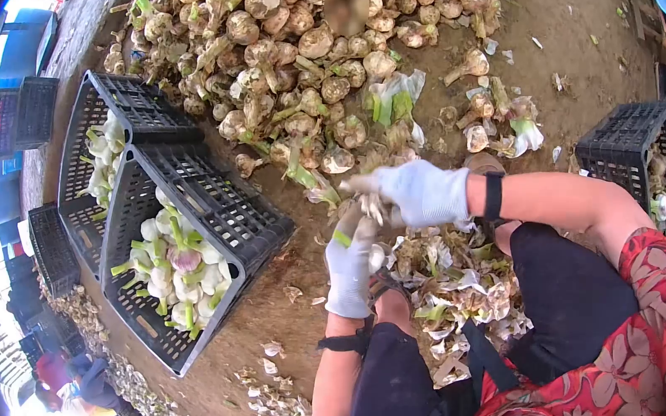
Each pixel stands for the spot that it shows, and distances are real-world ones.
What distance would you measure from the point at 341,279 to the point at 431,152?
29.5 cm

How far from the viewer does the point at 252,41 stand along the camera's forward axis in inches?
12.18

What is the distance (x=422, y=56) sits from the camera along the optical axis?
0.417m

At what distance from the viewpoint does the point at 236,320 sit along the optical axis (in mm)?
625

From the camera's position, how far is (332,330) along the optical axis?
12.48 inches

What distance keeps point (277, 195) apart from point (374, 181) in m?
0.271

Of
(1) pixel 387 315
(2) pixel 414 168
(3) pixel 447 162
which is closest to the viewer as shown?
(2) pixel 414 168

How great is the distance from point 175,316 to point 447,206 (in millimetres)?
604

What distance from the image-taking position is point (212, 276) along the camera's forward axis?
1.622 ft

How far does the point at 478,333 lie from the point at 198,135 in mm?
684

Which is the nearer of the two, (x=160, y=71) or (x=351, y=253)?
(x=351, y=253)

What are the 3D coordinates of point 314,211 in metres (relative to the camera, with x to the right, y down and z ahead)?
(-0.037, 0.008, 0.525)

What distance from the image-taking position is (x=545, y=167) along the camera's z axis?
16.45 inches

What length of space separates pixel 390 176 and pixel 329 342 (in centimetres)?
23.1

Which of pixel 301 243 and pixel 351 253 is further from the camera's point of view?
pixel 301 243

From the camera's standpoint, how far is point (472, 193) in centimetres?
26.7

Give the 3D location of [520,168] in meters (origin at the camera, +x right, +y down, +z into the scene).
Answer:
(0.394, -0.081, 0.433)

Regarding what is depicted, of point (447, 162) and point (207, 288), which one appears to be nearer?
point (447, 162)

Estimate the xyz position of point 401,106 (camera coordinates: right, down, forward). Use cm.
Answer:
(12.4, -18.5, 43.2)

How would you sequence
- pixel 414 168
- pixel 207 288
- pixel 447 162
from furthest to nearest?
pixel 207 288 > pixel 447 162 > pixel 414 168

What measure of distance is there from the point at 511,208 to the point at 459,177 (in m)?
0.076

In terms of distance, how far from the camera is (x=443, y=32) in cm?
39.4

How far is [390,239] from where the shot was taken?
1.673 ft
